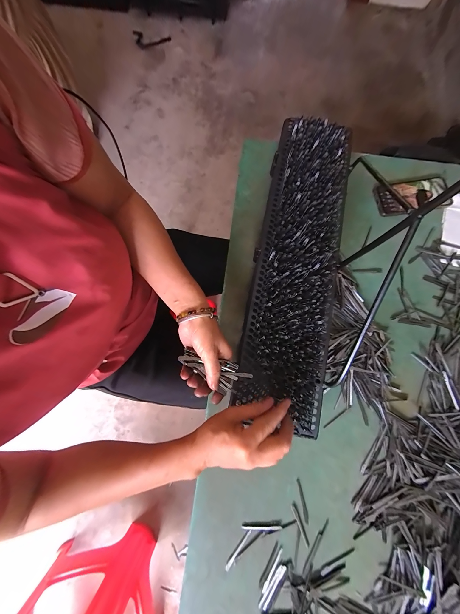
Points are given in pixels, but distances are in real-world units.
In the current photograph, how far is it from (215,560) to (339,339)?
440 millimetres

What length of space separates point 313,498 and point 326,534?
0.056m

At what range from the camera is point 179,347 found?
0.455 meters

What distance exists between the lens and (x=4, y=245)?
175 mm

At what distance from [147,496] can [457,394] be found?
1162mm

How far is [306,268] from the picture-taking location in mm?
367

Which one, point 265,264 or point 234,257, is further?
point 234,257

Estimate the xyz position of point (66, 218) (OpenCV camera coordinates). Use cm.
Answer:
(-15.8, -8.5, 20.6)

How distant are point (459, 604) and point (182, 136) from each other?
1.915 metres

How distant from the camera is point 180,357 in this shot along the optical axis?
0.313m

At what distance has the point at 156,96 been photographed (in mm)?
1358

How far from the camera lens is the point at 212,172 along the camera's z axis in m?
1.225

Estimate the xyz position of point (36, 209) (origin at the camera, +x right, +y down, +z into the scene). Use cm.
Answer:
(-16.6, -8.4, 18.3)

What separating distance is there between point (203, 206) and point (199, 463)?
1195 millimetres

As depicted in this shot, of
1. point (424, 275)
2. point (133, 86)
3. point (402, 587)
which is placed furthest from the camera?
point (133, 86)

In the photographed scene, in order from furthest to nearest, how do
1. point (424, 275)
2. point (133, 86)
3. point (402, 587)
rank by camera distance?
point (133, 86) > point (424, 275) > point (402, 587)

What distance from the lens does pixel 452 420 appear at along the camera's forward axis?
0.400m

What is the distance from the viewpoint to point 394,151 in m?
0.515

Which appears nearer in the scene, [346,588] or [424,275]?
[346,588]

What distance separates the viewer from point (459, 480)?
1.223 ft

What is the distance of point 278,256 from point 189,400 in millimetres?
353

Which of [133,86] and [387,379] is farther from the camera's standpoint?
[133,86]

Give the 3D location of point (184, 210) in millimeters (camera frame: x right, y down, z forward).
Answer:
(-262, -552, 1221)
